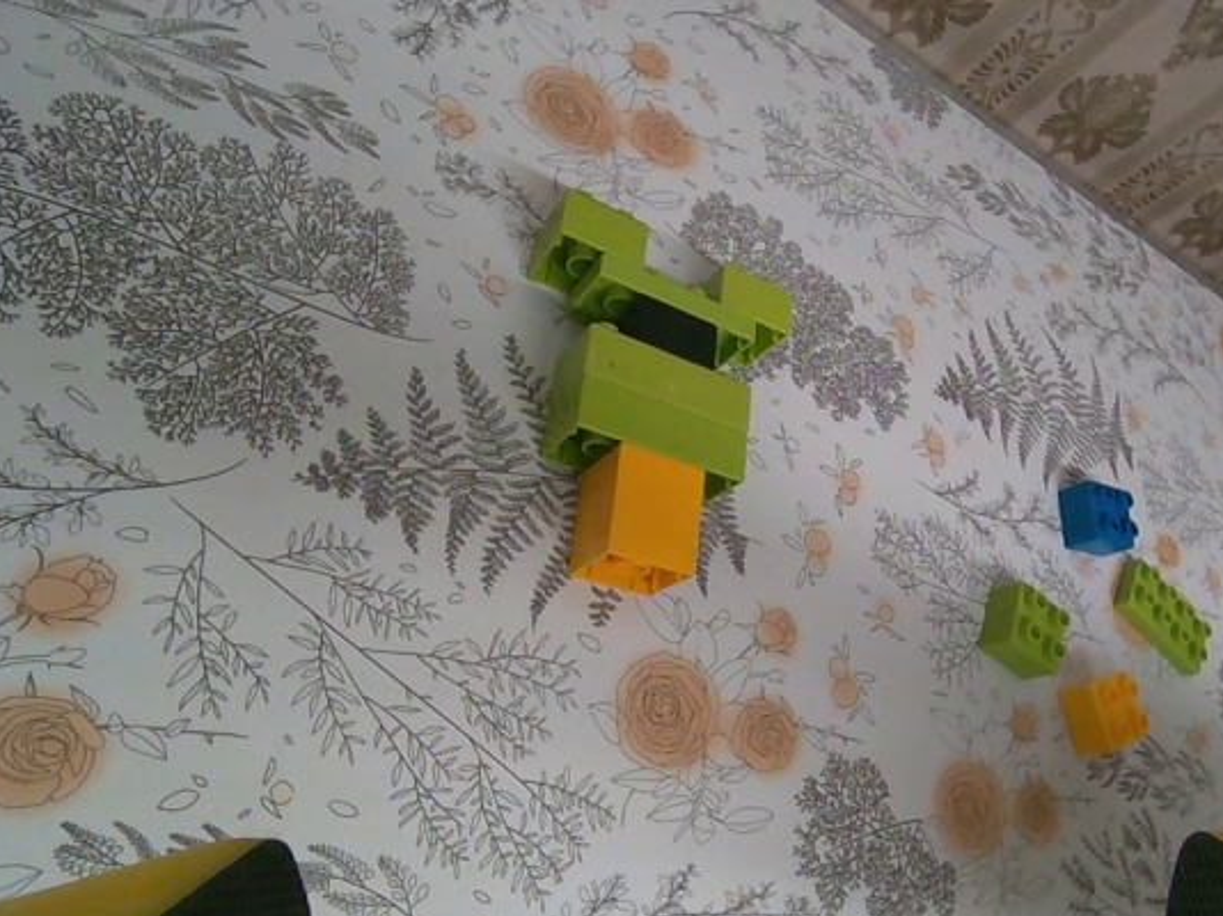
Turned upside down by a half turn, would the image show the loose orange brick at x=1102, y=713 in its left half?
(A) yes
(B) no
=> A
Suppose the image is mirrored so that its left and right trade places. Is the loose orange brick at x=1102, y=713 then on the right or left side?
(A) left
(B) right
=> A
